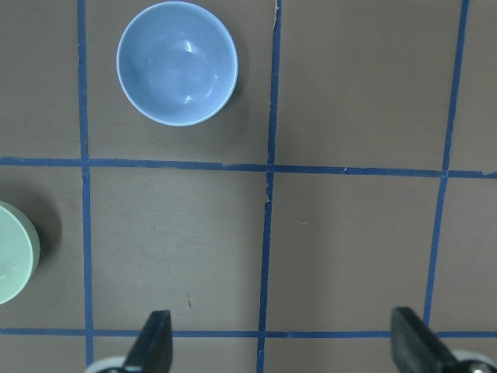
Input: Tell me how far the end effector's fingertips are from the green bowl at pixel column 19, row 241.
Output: 436 mm
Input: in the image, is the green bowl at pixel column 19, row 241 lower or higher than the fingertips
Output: higher
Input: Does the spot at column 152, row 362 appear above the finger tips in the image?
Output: no
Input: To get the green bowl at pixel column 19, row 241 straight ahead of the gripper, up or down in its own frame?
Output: down
